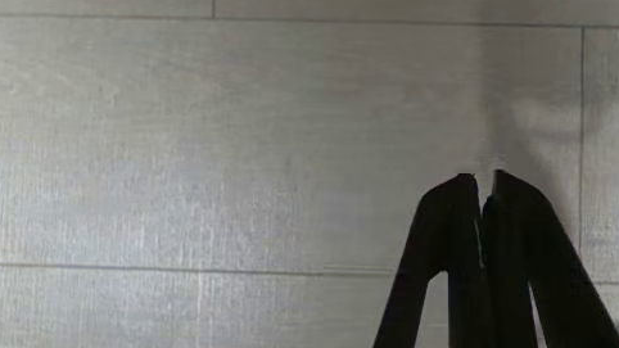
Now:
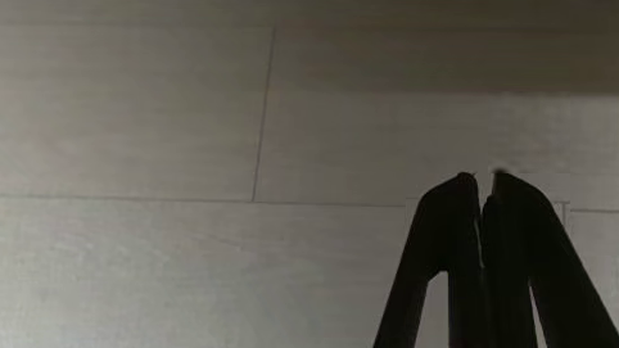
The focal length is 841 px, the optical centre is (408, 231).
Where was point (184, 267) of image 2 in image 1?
[137, 100]
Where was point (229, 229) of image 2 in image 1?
[186, 52]
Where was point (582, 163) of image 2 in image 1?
out of view
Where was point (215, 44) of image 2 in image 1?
out of view
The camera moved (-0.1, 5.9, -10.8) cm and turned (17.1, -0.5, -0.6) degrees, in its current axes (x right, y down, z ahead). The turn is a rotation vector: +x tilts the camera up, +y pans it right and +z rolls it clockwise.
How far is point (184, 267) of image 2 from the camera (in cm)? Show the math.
Match in image 1: (137, 100)
Lens distortion: small
With the camera's turn undone = (137, 100) rotated by (-17.1, 0.5, 0.6) degrees = (146, 350)
Parallax in y = 350 - 267 = 83 px
Pixels from centre = 350 - 231 = 119 px
Depth = (focal length * move down - pixels from centre * move ahead) / parallax = (841 * 5.9 - 119 * (-10.8)) / 83 = (4961.9 - (-1285.2)) / 83 = 6247.1 / 83 = 75.3 cm
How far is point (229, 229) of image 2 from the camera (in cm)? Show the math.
Match in image 1: (186, 52)
Lens distortion: small
With the camera's turn undone = (186, 52) rotated by (-17.1, 0.5, 0.6) degrees = (198, 304)
Parallax in y = 304 - 229 = 75 px
Pixels from centre = 304 - 231 = 73 px
Depth = (focal length * move down - pixels from centre * move ahead) / parallax = (841 * 5.9 - 73 * (-10.8)) / 75 = (4961.9 - (-788.4)) / 75 = 5750.3 / 75 = 76.7 cm
